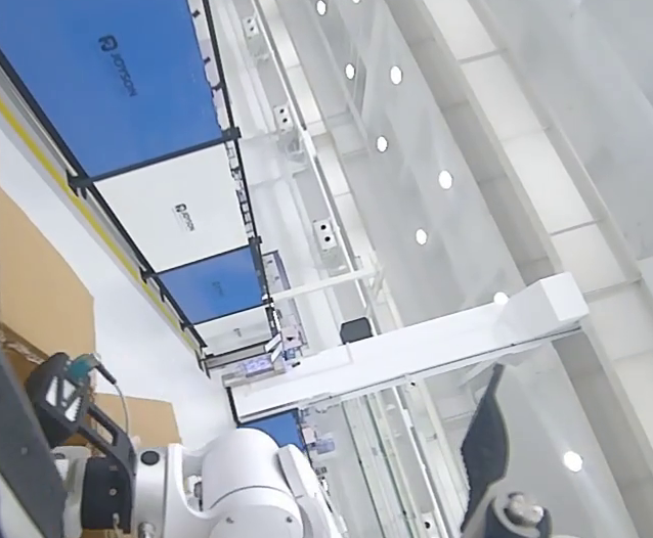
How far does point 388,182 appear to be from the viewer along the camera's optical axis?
8600 mm

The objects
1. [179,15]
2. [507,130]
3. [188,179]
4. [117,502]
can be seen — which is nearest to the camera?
[117,502]

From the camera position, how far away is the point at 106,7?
90.34 inches

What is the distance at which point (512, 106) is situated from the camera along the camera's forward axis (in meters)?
6.89

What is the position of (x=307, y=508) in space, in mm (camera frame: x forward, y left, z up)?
(370, 12, -191)

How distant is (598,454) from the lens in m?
6.20

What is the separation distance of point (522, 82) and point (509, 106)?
0.42 meters

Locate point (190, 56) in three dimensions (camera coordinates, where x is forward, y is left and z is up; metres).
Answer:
(2.685, 0.721, 1.126)

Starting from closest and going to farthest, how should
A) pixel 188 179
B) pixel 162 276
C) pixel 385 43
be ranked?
pixel 188 179, pixel 162 276, pixel 385 43

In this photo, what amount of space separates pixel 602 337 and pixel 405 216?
3.53m

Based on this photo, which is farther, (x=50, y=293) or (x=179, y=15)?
(x=179, y=15)

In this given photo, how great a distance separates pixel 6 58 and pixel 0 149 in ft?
1.48

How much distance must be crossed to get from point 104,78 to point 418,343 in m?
4.95

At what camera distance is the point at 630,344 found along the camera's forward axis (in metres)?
5.81

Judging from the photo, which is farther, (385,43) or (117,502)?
(385,43)

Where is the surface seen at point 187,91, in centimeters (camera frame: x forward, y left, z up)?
(287.5, 79.3, 101.7)

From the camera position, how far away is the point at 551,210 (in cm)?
638.8

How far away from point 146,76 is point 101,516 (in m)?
2.78

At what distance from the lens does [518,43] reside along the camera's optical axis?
23.114ft

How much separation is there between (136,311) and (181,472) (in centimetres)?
373.6

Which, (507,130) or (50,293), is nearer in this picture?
(50,293)

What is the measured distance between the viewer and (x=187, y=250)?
4.21 metres

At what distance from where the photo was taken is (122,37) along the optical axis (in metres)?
2.45
